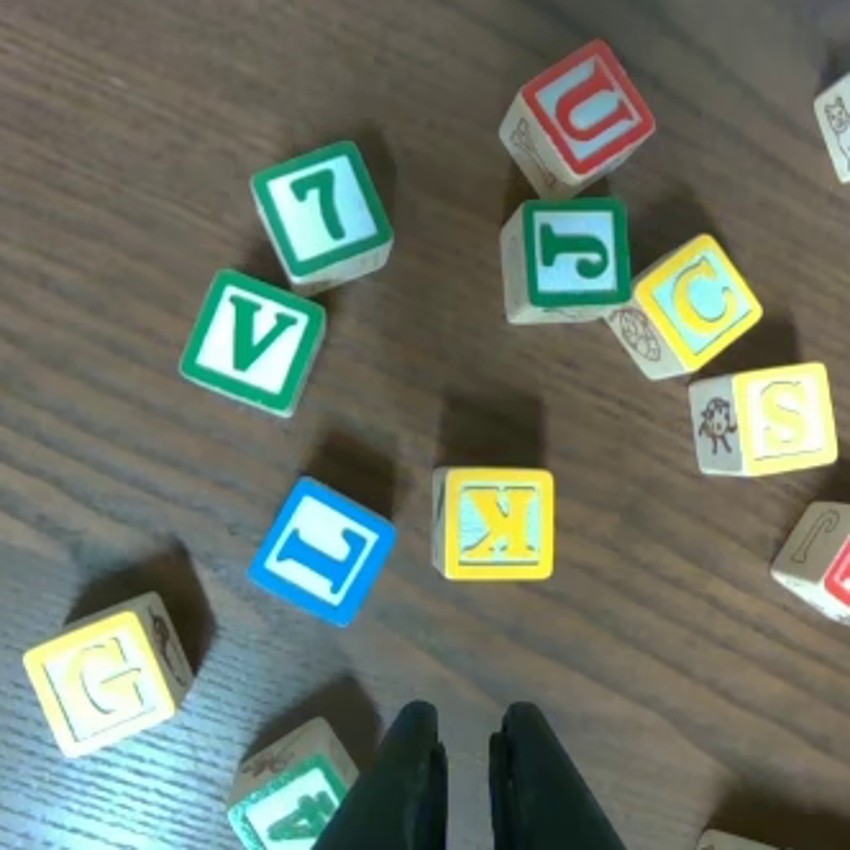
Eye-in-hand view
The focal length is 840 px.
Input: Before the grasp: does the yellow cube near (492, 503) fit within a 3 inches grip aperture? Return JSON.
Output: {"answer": true}
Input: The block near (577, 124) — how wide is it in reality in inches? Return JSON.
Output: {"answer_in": 1.5}
